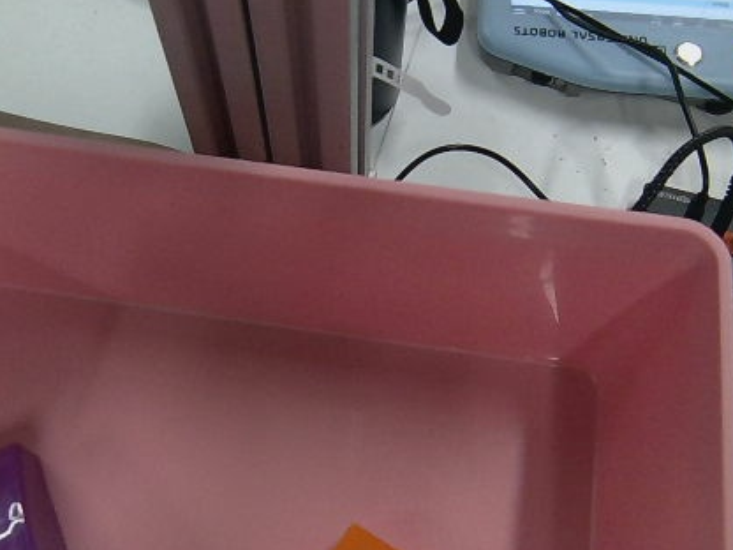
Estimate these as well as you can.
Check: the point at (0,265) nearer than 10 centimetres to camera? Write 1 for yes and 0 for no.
0
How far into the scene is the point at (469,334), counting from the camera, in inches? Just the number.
12.3
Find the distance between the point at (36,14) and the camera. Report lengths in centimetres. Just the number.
54.9
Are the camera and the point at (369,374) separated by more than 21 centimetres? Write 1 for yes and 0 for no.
1
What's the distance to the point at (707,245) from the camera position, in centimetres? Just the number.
23.5
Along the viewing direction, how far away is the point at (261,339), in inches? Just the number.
12.8
